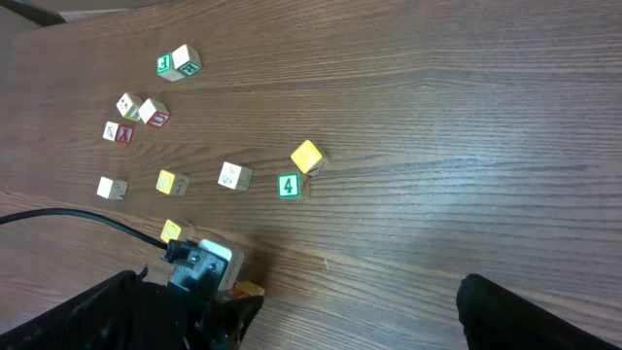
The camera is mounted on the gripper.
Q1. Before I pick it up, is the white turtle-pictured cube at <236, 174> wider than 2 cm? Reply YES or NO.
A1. YES

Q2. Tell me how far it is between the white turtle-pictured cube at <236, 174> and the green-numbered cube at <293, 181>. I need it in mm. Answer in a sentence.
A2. The straight-line distance between the white turtle-pictured cube at <236, 174> and the green-numbered cube at <293, 181> is 83 mm.

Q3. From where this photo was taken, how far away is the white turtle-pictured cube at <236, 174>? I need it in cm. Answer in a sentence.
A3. In camera coordinates, the white turtle-pictured cube at <236, 174> has a depth of 40.9 cm.

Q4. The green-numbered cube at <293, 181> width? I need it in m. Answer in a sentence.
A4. The real-world width of the green-numbered cube at <293, 181> is close to 0.031 m.

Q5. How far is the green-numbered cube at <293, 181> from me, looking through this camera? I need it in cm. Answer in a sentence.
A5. The green-numbered cube at <293, 181> is at a depth of 37.4 cm.

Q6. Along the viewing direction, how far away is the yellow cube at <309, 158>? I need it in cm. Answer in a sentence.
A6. Looking through the camera, the yellow cube at <309, 158> is about 36.9 cm away.

